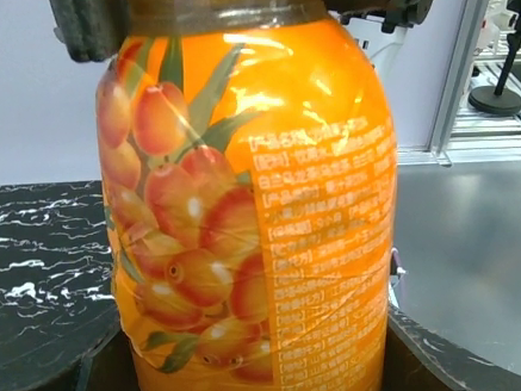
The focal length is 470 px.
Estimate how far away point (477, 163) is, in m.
0.869
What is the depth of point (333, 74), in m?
0.076
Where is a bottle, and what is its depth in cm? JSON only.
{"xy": [247, 137], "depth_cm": 6.9}
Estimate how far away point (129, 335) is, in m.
0.095
